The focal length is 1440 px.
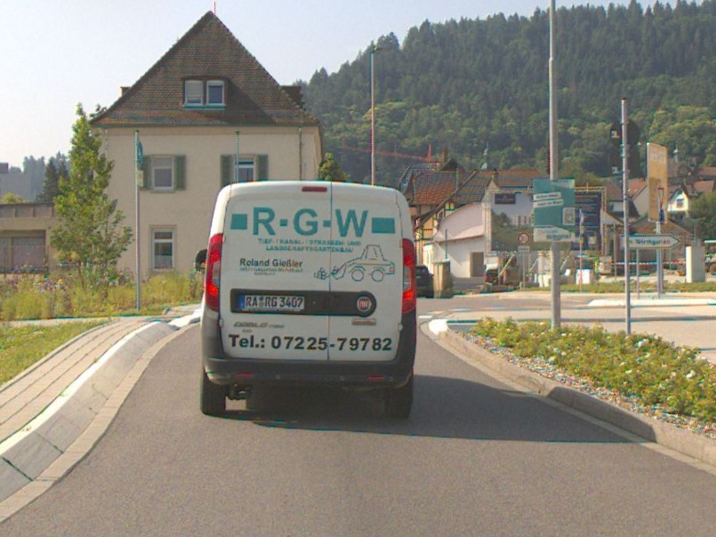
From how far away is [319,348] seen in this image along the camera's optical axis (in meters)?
11.0

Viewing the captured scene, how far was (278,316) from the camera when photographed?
11.0 m

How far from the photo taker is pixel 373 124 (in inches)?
1929

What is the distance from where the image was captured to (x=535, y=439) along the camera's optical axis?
415 inches

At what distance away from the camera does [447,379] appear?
14.7 metres

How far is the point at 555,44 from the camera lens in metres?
20.3

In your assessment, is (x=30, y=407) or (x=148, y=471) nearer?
(x=148, y=471)

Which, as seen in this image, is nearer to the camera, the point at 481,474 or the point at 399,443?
the point at 481,474

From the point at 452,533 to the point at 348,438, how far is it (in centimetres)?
320

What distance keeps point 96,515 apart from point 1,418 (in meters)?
2.72

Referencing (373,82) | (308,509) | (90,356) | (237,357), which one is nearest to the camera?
(308,509)

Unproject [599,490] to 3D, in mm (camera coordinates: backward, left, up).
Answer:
(-8613, -1436, -1256)

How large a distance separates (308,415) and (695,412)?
3126 millimetres

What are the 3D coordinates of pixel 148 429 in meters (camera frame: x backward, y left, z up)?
(-10.60, 1.55, -1.13)

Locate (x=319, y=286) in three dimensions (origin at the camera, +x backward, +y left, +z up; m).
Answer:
(-10.99, 0.29, -0.13)

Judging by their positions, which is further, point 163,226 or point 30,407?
point 163,226

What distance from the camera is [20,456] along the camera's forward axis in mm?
8741

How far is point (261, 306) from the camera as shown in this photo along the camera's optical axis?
1107 centimetres

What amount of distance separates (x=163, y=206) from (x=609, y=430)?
63808 mm

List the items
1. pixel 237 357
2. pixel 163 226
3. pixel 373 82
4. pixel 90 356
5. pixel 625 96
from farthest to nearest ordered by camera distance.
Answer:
pixel 163 226 → pixel 373 82 → pixel 625 96 → pixel 90 356 → pixel 237 357

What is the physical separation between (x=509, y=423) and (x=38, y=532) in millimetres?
5105

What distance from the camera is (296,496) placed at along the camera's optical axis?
321 inches

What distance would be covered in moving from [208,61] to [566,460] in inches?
2667
